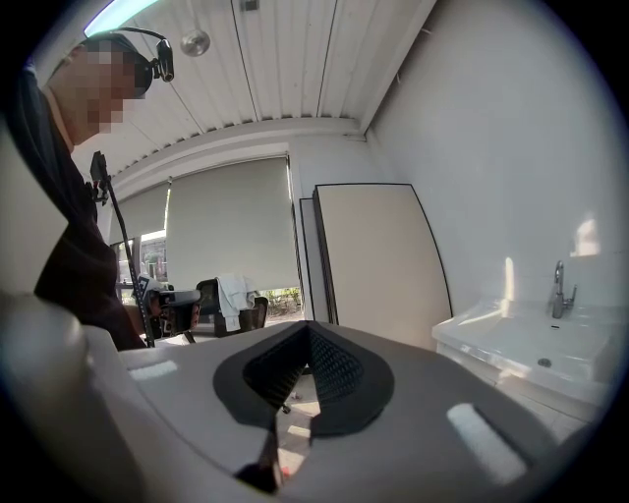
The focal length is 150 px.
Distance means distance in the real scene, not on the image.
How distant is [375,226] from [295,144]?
1.383 m

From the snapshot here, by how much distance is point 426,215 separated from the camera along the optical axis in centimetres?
107.1

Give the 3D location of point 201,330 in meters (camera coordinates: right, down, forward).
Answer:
(-0.603, 0.444, 0.648)

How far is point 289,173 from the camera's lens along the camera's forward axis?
1644 millimetres

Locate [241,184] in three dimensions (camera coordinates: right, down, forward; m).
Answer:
(-0.863, -0.822, 1.642)

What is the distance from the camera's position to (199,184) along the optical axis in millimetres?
1599

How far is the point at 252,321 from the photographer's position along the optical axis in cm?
76.5

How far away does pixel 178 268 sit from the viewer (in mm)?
1459

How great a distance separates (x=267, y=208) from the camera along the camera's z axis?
1.632 meters

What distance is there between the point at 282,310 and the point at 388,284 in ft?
3.961

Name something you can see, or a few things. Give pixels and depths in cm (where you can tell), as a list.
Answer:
- sink [536, 344]
- beige panel [378, 260]: 95.2 cm
- chair [212, 307]: 67.7 cm

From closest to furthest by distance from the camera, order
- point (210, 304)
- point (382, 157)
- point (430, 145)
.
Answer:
point (210, 304)
point (430, 145)
point (382, 157)

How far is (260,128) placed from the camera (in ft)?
4.670

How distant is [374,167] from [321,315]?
176.4cm

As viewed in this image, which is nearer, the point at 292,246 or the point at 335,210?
the point at 335,210

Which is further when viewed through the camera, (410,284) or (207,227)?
(207,227)

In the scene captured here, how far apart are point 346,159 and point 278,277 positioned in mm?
1581

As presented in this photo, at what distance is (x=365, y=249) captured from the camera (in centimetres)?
97.4
